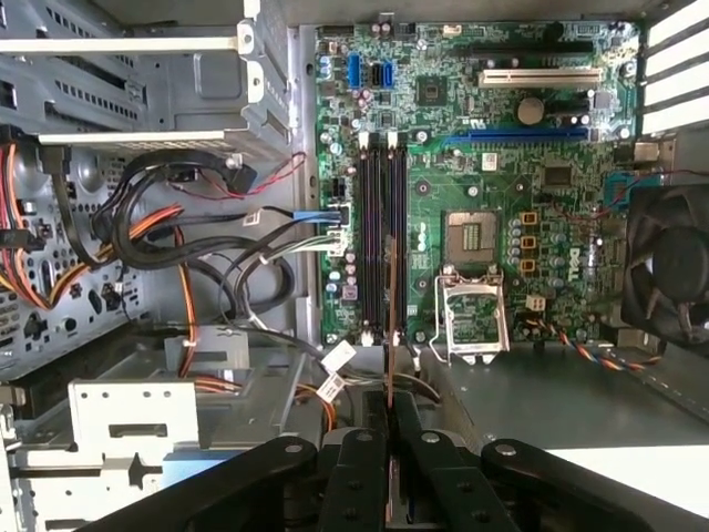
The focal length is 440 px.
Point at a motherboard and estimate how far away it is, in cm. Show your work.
Location: (476, 141)
Opposite edges: (476, 353), (477, 25)
Apparent size = sqrt((477 - 476)^2 + (353 - 25)^2) = 328 px
True size: about 24.3 cm
Distance from the camera = focal length * true size / apparent size = 440 * 24.3 / 328 = 32.6 cm
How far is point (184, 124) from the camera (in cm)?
34.2
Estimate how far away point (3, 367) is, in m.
0.213
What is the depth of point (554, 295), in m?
0.348
